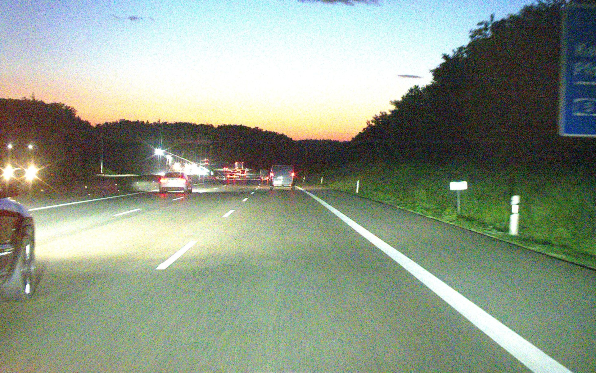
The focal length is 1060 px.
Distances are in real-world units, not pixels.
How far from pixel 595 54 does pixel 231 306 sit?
1503 cm

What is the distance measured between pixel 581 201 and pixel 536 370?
2410 cm

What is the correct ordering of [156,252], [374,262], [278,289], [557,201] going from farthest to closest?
[557,201] → [156,252] → [374,262] → [278,289]

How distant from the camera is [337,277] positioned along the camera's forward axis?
601 inches

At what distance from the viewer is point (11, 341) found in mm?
9225

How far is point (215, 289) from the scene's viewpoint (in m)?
13.6

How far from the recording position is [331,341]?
9455 mm

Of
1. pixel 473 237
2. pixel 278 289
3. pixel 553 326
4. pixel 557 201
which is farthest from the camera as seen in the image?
pixel 557 201

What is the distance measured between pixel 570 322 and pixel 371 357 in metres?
3.09

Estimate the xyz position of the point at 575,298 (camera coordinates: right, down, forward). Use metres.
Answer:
(3.45, 1.42, 13.16)

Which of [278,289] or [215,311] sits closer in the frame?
[215,311]

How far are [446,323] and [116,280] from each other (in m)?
5.38

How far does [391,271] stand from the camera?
643 inches

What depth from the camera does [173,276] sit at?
1506 centimetres

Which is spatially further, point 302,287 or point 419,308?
point 302,287

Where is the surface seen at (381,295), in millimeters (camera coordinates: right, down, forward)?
(1064, 1393, 13269)

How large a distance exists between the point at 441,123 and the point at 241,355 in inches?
2515

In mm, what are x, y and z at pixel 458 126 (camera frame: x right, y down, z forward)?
(10806, -3685, 70530)

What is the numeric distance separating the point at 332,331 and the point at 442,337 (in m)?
1.04

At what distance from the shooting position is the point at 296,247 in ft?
68.1

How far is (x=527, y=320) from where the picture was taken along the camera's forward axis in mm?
11124

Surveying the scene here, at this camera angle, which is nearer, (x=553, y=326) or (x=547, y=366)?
(x=547, y=366)

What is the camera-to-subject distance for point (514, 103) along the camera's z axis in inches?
1815
